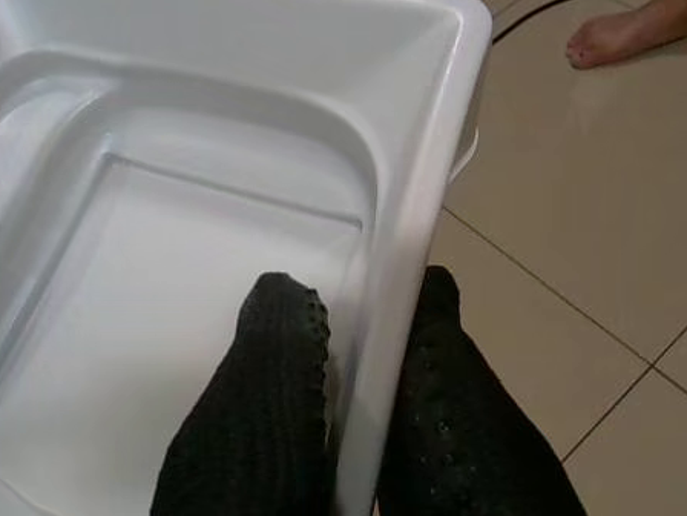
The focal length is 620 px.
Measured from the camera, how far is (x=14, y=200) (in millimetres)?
125

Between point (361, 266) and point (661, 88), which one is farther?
point (661, 88)

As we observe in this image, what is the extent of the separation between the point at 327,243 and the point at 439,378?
59 mm

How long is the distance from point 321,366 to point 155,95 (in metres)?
0.084

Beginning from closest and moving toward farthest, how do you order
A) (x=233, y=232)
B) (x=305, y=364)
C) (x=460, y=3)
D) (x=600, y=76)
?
(x=305, y=364)
(x=460, y=3)
(x=233, y=232)
(x=600, y=76)

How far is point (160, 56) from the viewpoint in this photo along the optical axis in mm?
120

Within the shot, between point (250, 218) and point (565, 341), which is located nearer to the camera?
point (250, 218)

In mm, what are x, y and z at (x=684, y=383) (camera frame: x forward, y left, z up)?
(766, -402, -148)

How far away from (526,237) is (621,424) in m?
0.267

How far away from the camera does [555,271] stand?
84.7 centimetres

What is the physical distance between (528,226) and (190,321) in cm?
81.5

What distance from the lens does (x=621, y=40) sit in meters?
1.016

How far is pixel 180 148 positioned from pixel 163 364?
0.046 metres

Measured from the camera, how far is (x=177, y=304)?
0.123 metres

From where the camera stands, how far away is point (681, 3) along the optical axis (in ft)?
3.269

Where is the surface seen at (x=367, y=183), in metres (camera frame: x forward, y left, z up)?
(0.118, -0.004, 0.014)

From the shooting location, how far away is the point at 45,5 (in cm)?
12.3

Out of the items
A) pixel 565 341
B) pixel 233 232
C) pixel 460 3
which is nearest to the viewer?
pixel 460 3

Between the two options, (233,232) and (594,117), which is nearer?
(233,232)

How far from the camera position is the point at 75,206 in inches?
5.17

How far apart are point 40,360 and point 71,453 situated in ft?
0.067

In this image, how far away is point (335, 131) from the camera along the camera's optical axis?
0.381 ft

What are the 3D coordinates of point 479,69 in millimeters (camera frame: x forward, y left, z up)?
(96, -21, 29)
